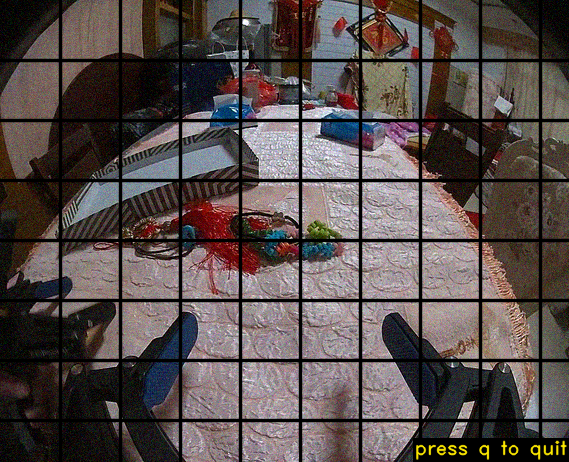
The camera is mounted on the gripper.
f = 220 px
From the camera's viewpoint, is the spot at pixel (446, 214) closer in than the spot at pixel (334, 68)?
Yep.
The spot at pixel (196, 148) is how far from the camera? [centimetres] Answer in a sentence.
The estimated depth of the spot at pixel (196, 148) from the camera is 40.4 centimeters.
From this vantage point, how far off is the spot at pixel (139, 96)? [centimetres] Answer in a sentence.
The spot at pixel (139, 96) has a depth from the camera of 94.7 centimeters.
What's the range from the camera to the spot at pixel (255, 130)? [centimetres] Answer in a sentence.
Along the camera's viewing axis, the spot at pixel (255, 130) is 49.5 centimeters out.
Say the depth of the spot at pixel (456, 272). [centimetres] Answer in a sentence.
Measured from the camera, the spot at pixel (456, 272) is 18.3 centimeters away.
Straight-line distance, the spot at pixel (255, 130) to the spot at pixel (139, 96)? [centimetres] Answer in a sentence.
The distance from the spot at pixel (255, 130) to the spot at pixel (139, 96) is 126.8 centimeters.
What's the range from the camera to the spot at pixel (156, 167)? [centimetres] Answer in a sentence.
As far as I can tell, the spot at pixel (156, 167) is 37.2 centimeters from the camera.
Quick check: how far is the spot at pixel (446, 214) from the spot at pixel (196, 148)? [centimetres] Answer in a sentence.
Measured in 3D, the distance from the spot at pixel (446, 214) to the spot at pixel (196, 148) is 48.1 centimeters.
